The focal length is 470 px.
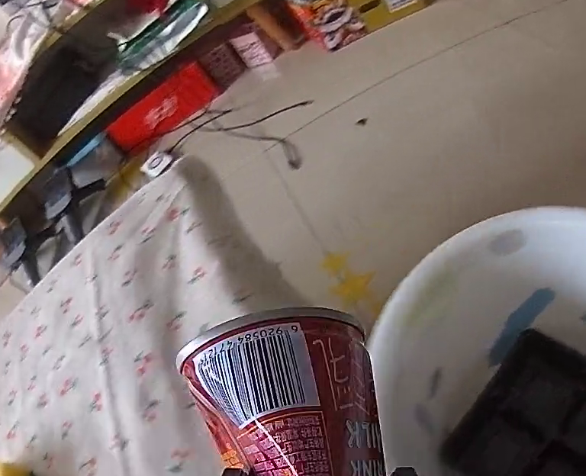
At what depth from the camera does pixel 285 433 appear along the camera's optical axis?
0.09 metres

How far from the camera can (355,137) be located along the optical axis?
0.82 metres

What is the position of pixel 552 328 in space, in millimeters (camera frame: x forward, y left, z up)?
(291, -183, -55)

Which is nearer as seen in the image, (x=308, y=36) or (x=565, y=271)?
(x=565, y=271)

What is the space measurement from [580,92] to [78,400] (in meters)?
0.82

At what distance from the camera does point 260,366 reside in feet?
0.32

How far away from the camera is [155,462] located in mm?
227

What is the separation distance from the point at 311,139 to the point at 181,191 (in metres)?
0.53

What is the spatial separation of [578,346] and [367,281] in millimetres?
347

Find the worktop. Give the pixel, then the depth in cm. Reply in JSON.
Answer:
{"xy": [104, 359], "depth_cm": 29.3}

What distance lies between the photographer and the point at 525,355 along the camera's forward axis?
0.968 ft

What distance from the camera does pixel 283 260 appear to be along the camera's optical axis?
2.349ft

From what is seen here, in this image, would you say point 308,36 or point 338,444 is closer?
point 338,444

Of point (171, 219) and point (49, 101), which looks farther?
point (49, 101)

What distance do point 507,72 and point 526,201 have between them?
1.052ft

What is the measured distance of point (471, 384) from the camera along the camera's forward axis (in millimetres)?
285

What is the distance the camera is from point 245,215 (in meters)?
0.82

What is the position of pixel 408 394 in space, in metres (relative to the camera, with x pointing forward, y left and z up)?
(0.240, -0.063, -0.084)

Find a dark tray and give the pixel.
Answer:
[550, 443]
